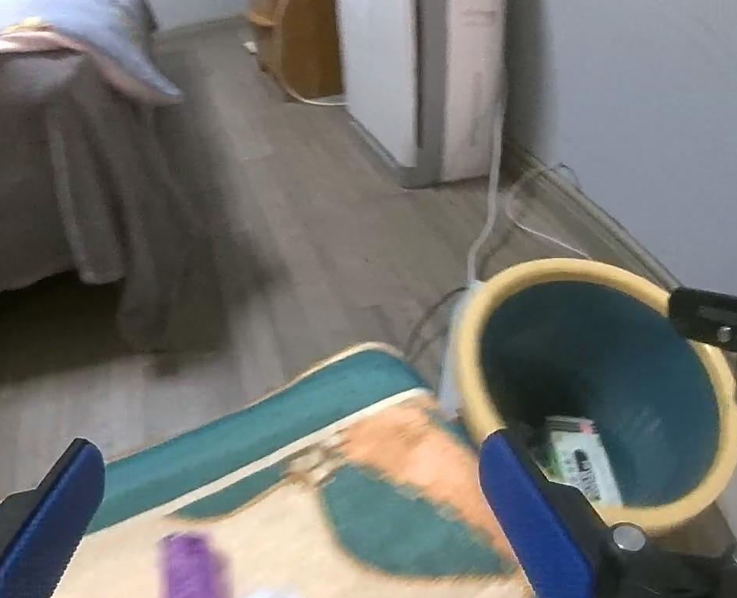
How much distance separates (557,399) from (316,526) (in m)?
0.35

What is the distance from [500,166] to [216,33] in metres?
2.24

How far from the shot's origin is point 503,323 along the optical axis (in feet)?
1.34

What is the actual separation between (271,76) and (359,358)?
5.043 ft

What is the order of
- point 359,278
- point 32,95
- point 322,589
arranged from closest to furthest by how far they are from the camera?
point 322,589 → point 32,95 → point 359,278

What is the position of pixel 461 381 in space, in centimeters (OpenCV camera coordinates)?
(6.5, 5.6, 32.3)

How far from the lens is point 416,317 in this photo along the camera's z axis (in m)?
0.75

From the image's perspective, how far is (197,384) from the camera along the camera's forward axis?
64.7cm

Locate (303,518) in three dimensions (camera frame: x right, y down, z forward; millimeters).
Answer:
(-38, 141, 283)

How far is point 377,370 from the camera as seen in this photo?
37.0 cm

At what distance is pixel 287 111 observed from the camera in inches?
55.03

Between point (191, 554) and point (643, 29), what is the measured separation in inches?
34.78

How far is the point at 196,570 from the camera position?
0.766 ft

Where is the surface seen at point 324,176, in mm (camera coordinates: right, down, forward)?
(-98, -284, 1078)

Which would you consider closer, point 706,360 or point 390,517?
point 390,517

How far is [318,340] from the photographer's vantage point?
2.337 ft

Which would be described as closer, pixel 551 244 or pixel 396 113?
pixel 551 244

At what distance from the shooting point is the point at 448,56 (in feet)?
2.80

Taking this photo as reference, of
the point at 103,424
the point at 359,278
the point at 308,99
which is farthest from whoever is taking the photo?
the point at 308,99

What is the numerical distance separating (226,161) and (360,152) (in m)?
0.34

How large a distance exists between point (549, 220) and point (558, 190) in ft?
0.22

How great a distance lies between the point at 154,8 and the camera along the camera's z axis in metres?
2.37

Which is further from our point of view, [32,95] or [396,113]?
[396,113]
